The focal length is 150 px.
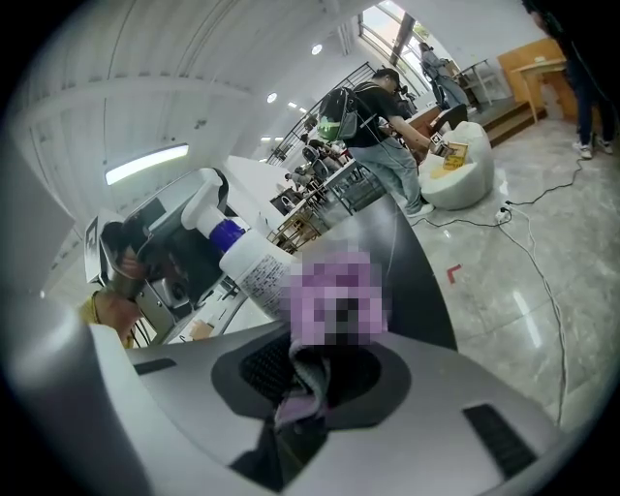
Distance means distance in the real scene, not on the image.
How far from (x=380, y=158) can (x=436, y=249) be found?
900mm

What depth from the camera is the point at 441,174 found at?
97.8 cm

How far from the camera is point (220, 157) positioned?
2.518 meters

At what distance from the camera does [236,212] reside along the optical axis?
351.9 centimetres

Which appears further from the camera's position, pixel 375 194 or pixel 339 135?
pixel 375 194

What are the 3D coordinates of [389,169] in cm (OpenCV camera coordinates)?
(75.6, -78.7, 124.5)

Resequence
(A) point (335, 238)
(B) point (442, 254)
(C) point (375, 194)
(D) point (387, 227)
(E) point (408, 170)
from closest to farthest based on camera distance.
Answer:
(D) point (387, 227) < (A) point (335, 238) < (B) point (442, 254) < (E) point (408, 170) < (C) point (375, 194)

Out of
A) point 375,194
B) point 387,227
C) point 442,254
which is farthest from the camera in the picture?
point 375,194

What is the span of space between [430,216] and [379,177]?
2.083 ft

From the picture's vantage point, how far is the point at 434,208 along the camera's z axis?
1.144m

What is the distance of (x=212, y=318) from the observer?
3.996m

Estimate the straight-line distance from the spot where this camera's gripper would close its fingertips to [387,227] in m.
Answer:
0.184

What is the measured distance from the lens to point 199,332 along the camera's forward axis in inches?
134.38

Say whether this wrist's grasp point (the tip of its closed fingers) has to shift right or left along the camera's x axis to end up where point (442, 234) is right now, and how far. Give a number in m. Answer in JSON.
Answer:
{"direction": "right", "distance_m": 1.034}

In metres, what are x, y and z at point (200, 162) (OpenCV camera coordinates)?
(-2.364, -1.805, 2.338)

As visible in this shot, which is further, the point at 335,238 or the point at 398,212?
the point at 335,238

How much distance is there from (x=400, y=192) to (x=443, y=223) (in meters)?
0.567

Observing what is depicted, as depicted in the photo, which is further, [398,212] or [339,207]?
[339,207]

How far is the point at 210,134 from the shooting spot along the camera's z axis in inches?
76.13

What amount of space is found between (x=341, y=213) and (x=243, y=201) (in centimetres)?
261.3

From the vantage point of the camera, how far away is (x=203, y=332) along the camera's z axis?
3.514 meters

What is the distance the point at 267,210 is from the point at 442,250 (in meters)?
3.087

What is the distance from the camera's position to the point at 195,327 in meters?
3.390

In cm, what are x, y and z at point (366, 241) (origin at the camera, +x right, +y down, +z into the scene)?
(8.6, -1.1, 22.9)

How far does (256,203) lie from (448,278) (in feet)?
11.019

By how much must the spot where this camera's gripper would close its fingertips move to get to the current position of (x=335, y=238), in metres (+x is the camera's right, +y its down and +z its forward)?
(0.057, -0.075, 0.219)
